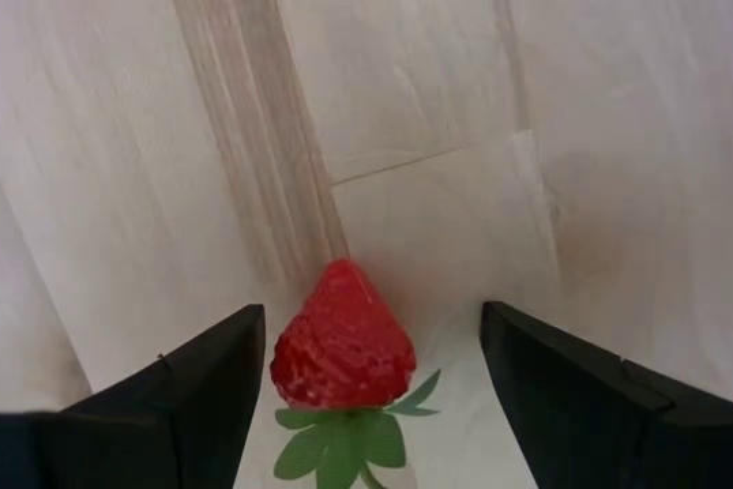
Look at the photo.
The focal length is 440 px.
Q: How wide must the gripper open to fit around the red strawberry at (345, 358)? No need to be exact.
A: Roughly 0.03 metres.
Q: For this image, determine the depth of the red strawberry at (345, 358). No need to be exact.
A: Roughly 0.09 metres.
